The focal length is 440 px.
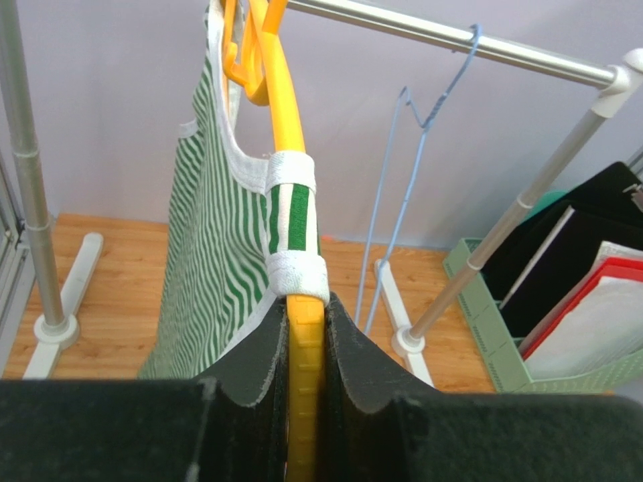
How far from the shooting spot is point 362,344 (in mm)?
96

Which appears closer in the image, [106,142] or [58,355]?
[58,355]

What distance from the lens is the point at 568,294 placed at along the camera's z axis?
2.285 ft

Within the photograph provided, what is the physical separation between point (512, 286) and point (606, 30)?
0.44 metres

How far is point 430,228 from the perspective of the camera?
39.28 inches

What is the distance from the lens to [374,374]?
0.08 m

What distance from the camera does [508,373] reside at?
2.609 feet

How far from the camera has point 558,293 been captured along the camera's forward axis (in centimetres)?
75.2

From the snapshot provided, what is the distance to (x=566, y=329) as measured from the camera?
0.72 meters

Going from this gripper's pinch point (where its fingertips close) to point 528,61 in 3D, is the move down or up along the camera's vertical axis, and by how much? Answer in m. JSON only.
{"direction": "up", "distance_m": 0.177}

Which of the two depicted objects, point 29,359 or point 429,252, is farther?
point 429,252

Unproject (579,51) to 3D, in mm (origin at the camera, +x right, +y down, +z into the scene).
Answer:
(415, -305, 706)

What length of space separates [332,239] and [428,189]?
0.23 metres

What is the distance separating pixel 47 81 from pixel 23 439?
0.72 m

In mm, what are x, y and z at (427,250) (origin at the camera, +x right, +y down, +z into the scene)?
(247, 23, 1021)

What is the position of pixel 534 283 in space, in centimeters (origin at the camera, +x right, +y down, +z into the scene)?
(38.1, 7.7, 78.5)

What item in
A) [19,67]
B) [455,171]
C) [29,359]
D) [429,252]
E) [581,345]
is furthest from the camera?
[429,252]

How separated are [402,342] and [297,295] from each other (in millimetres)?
714

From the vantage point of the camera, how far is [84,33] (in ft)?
1.85

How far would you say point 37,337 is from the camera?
0.61m

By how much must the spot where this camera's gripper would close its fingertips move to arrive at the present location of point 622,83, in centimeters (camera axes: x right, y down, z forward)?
(29.0, -17.0, 26.8)

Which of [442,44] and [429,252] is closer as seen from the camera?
[442,44]

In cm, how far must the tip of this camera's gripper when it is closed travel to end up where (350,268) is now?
76.8

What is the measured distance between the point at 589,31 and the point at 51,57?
31.24 inches

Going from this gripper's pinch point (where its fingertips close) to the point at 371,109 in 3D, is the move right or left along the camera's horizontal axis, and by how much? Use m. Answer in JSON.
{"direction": "right", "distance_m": 0.087}

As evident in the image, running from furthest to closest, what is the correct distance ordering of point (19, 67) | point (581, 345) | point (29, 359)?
point (581, 345)
point (29, 359)
point (19, 67)

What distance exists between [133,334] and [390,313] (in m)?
0.47
